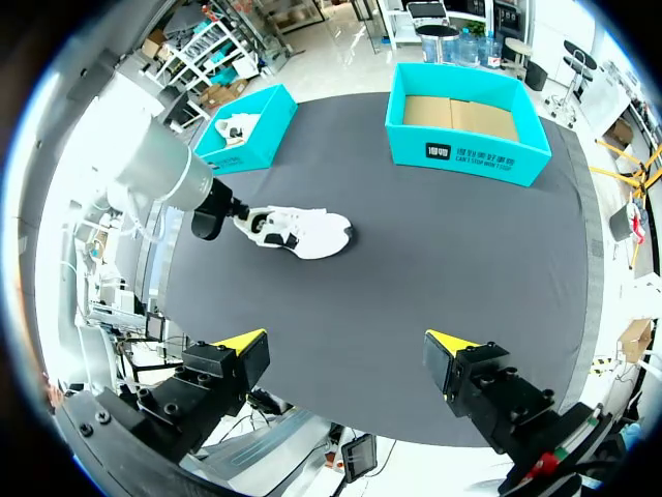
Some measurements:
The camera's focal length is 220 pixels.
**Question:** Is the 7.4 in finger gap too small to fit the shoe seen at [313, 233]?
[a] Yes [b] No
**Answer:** [b]

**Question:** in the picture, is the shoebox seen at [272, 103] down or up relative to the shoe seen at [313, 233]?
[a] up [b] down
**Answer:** [a]

